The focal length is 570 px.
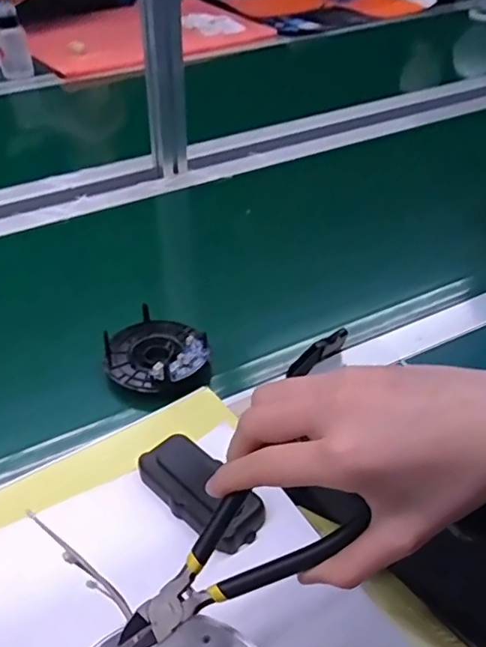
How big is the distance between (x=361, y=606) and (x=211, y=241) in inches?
29.00

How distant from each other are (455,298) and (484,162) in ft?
0.84

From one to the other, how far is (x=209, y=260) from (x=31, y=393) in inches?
14.98

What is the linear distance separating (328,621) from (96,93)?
1.47 m

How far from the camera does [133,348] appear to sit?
1.826ft

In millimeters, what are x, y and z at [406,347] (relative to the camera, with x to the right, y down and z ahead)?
(162, 28, 581)

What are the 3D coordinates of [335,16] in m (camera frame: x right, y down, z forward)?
(0.229, -0.755, 1.643)

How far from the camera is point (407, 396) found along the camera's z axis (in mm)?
243

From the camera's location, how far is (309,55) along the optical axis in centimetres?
146.7

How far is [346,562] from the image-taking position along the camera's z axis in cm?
24.6

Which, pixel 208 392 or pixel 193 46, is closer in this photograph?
pixel 208 392

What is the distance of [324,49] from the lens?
1.45 metres

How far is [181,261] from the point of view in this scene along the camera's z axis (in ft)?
3.26

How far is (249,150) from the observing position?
0.94m

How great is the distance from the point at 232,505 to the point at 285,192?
2.531ft

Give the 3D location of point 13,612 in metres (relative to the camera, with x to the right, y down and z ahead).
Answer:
(-0.173, 0.216, 0.385)

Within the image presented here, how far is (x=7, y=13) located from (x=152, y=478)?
1.05 metres

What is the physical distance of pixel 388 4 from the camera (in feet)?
5.49

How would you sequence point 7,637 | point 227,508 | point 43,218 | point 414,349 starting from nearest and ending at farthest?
1. point 227,508
2. point 7,637
3. point 414,349
4. point 43,218

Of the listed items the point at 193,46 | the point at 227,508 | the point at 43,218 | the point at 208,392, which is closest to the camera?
the point at 227,508

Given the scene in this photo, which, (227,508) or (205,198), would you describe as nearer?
(227,508)

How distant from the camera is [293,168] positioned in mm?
957
